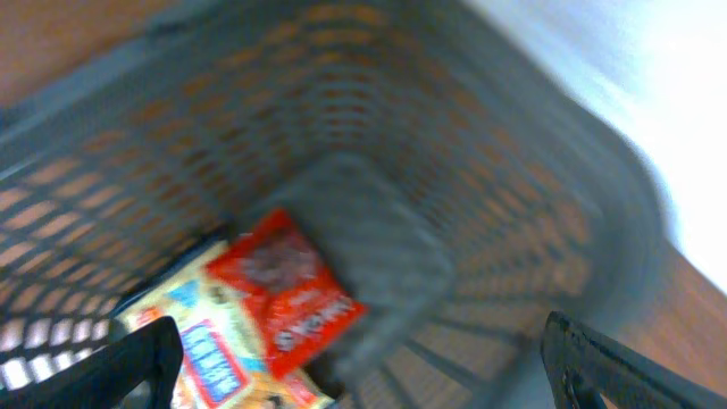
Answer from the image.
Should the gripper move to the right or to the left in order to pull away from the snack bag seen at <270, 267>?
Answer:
Right.
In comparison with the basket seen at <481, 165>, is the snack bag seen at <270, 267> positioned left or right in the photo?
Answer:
Left.
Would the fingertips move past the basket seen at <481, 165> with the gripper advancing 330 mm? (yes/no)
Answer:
Yes.
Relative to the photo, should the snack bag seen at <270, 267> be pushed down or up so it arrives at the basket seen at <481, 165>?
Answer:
Up.
